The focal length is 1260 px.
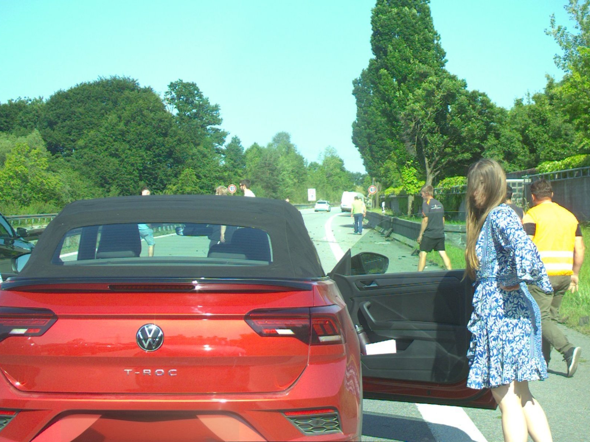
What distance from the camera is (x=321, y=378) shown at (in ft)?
16.8

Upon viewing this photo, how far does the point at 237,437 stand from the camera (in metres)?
5.06

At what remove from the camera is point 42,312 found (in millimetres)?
5145

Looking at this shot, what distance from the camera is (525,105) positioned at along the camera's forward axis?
190 feet

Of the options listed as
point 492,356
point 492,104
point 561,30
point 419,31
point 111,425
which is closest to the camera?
point 111,425

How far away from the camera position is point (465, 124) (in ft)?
167

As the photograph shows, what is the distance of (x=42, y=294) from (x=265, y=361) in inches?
37.8

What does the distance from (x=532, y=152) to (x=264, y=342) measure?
152 ft

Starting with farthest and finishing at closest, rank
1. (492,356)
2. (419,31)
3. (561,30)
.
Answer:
(419,31), (561,30), (492,356)

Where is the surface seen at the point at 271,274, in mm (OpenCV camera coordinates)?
(-99, 225, 5302)

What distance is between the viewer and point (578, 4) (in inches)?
1651

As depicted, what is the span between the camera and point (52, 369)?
202 inches

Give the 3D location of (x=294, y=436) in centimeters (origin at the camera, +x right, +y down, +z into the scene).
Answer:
(0, 85, 504)

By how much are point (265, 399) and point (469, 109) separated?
154 ft

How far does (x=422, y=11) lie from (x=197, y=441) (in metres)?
58.6

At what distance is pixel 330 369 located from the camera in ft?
16.9

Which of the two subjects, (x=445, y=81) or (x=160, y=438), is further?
(x=445, y=81)

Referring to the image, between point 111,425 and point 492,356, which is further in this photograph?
point 492,356

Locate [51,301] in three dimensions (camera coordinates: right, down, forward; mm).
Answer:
(-1006, 329, 5227)

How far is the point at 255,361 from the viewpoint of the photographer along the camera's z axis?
5099 millimetres

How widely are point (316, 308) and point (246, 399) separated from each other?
0.47 metres

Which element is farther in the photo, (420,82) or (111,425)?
(420,82)

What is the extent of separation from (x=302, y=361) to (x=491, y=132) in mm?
48237
